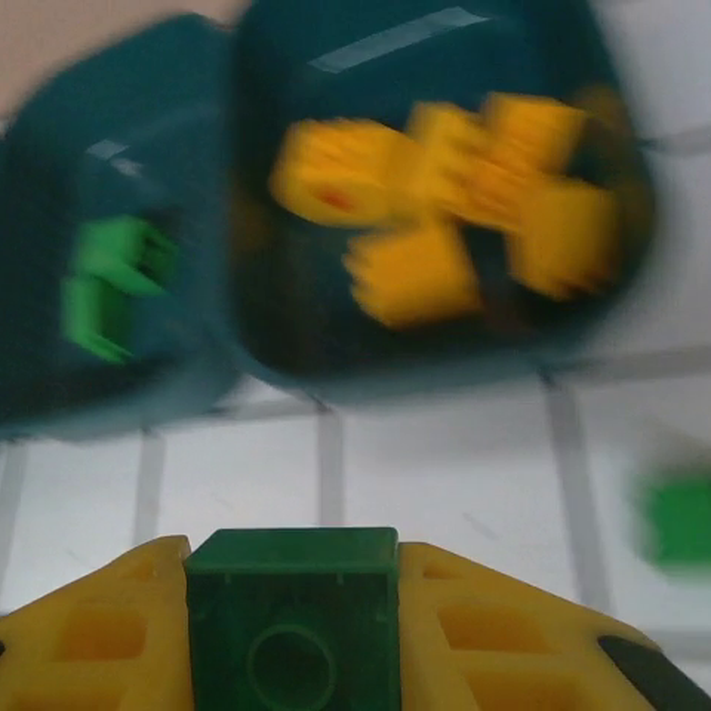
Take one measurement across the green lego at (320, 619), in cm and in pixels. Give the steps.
Real size ≈ 2.4 cm
Edges: (189, 621), (397, 618)
Size in the image = √((397 − 189)² + (621 − 618)²) = 208 px
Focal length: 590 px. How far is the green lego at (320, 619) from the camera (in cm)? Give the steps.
Distance from the camera = focal length × real size ÷ size in the image = 590 × 2.4 ÷ 208 = 6.8 cm
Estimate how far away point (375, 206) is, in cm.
27.8
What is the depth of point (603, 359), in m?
0.235
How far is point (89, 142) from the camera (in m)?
0.397
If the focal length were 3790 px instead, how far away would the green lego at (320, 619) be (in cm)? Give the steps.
Distance from the camera = focal length × real size ÷ size in the image = 3790 × 2.4 ÷ 208 = 43.7 cm
